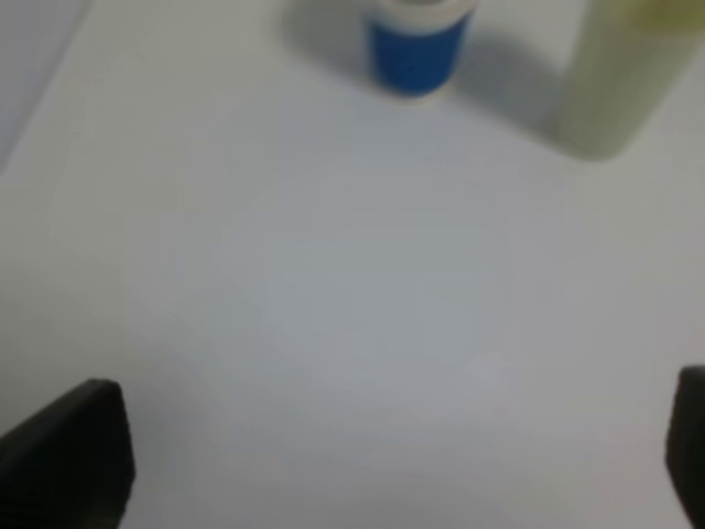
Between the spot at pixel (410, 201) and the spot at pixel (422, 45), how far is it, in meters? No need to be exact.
0.09

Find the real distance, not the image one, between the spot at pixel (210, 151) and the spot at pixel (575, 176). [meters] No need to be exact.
0.23

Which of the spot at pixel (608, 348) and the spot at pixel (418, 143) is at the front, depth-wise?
spot at pixel (608, 348)

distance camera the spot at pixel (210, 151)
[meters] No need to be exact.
0.42

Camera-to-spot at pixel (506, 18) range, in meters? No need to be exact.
0.48

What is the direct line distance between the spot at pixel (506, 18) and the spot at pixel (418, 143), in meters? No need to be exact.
0.13

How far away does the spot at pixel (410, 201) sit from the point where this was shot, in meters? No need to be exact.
0.40

